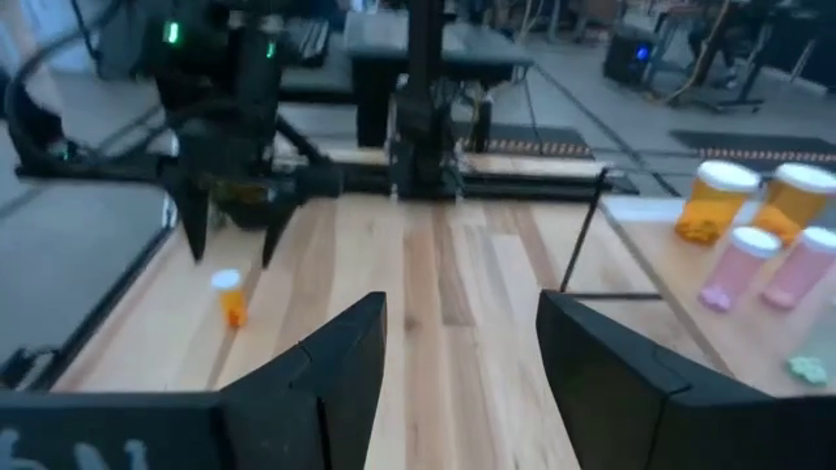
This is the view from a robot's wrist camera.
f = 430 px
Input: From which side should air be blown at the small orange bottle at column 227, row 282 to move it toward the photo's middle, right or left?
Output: left
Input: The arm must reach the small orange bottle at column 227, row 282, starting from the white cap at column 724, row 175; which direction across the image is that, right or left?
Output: left
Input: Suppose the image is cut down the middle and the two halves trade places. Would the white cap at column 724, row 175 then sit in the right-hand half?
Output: no
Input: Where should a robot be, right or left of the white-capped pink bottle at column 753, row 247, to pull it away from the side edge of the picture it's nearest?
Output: left
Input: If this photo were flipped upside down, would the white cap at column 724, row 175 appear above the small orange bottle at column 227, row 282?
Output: no
